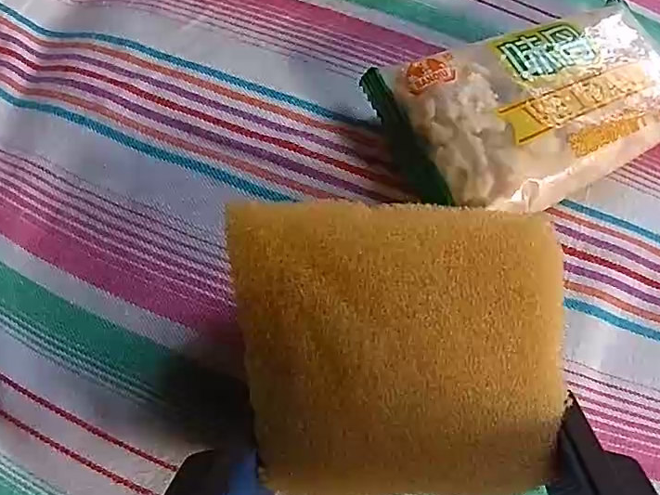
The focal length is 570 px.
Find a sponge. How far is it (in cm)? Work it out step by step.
Position in the image: (395, 345)
Edges: (243, 351), (563, 349)
Size in the image = sqrt((563 - 243)^2 + (351 - 349)^2) = 320 px
True size ≈ 5.9 cm
Distance = focal length * true size / size in the image = 570 * 5.9 / 320 = 10.5 cm
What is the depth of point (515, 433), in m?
0.099
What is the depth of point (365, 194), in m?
0.149
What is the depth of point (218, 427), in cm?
11.8
